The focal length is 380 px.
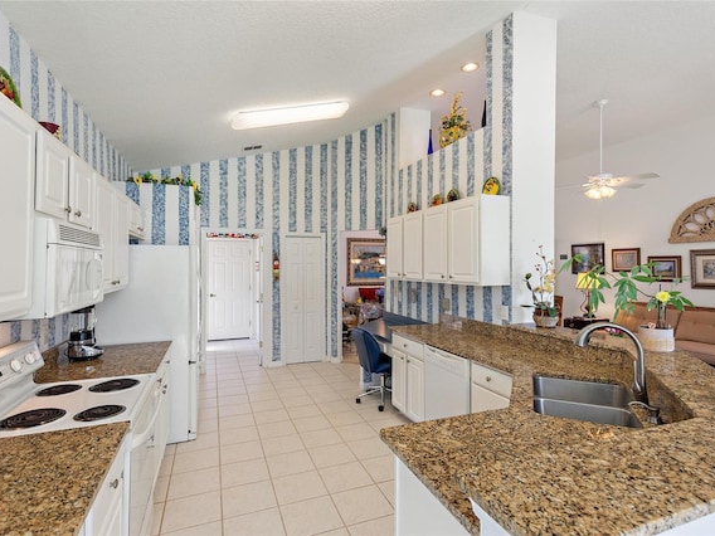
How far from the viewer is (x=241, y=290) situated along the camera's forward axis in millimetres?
7871

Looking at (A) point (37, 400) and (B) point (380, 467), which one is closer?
(A) point (37, 400)

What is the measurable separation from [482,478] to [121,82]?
321 cm

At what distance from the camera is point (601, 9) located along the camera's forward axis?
2.81m

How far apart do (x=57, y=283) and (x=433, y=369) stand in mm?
2519

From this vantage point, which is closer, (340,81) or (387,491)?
(387,491)

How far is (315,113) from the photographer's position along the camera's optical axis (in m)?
4.18

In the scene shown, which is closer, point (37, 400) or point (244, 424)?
point (37, 400)

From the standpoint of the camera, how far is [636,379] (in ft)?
5.63

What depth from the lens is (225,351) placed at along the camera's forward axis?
6.83 m

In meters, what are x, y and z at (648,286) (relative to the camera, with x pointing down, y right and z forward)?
(0.28, 4.45, 5.85)

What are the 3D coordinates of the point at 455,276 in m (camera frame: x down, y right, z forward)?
(0.07, 0.84, 3.29)

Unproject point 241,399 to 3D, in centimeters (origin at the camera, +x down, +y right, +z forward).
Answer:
(151, -134, 440)

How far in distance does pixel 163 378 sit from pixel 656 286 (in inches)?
260

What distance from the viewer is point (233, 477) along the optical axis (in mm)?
2773

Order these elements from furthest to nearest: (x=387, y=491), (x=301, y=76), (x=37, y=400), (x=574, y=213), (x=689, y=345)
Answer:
(x=574, y=213) → (x=689, y=345) → (x=301, y=76) → (x=387, y=491) → (x=37, y=400)

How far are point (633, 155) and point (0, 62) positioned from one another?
24.3ft

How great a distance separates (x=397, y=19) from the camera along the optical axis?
2.61 metres

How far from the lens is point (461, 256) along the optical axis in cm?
321

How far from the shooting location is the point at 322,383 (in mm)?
5012

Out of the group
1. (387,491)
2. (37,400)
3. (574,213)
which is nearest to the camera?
(37,400)

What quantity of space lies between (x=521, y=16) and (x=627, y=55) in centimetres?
125

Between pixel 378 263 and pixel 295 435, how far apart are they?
5226 millimetres
